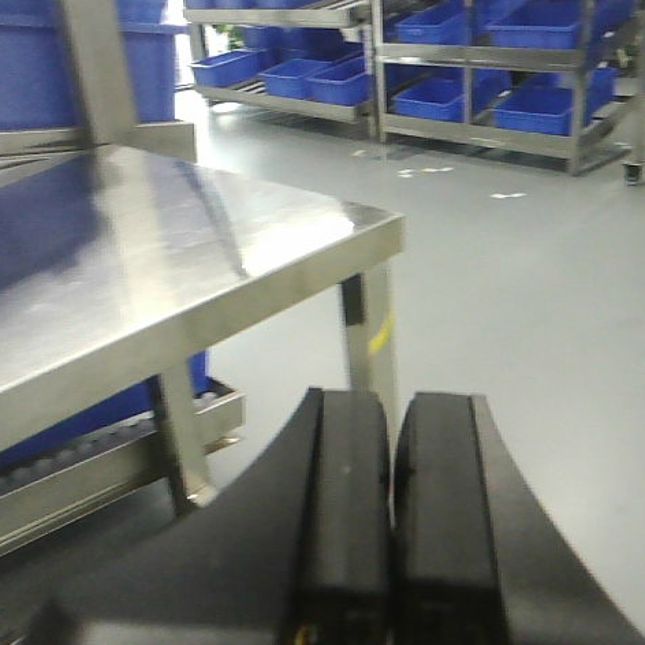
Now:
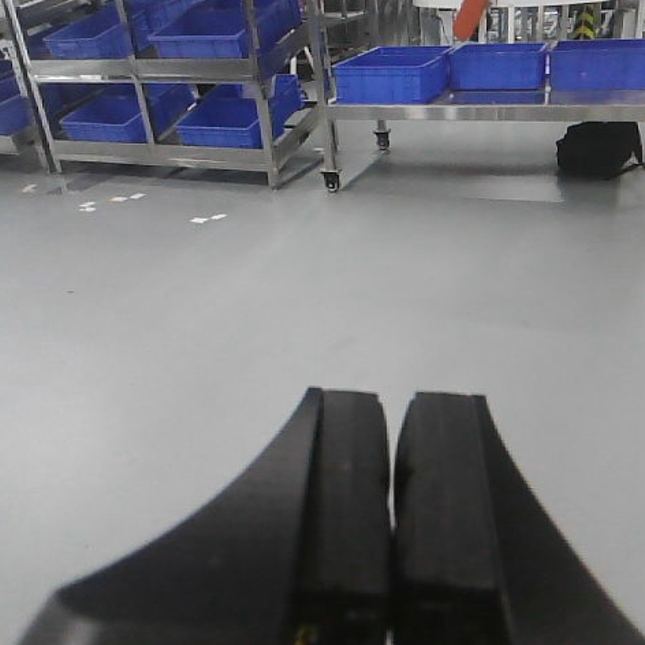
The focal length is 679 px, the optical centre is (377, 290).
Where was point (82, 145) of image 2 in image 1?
[407, 120]
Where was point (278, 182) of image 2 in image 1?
[577, 170]
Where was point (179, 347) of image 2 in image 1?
[472, 299]
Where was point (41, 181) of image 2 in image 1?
[368, 148]
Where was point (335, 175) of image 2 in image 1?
[638, 169]
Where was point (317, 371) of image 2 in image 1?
[597, 343]
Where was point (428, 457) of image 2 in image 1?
on the gripper
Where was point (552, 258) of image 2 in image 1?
out of view
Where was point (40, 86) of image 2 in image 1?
[385, 66]
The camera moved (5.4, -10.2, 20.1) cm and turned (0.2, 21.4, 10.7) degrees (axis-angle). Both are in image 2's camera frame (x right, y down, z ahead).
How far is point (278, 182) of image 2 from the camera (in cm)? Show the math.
Same point in image 1: (577, 170)
Lens distortion: small
Corrected for the turn = (577, 170) rotated by (-0.2, -21.4, -10.7) degrees = (295, 166)
Shift in x = 295 - 278 = 17 px
Pixels from centre = 295 - 377 = -82 px
Depth = (focal length × move right - pixels from centre × move ahead) / shift = (679 × 5.4 - (-82) × 20.1) / 17 = (3666.6 - (-1648.2)) / 17 = 5314.8 / 17 = 312.6 cm
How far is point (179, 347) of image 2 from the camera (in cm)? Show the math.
Same point in image 1: (472, 299)
Lens distortion: small
Corrected for the turn = (472, 299) rotated by (-0.2, -21.4, -10.7) degrees = (217, 308)
Shift in y = 308 - 347 = -39 px
Pixels from centre = 308 - 290 = 18 px
Depth = (focal length × move down - pixels from centre × move ahead) / shift = (679 × (-10.2) - 18 × 20.1) / (-39) = (-6925.8 - 361.8) / (-39) = -7287.6 / (-39) = 186.9 cm
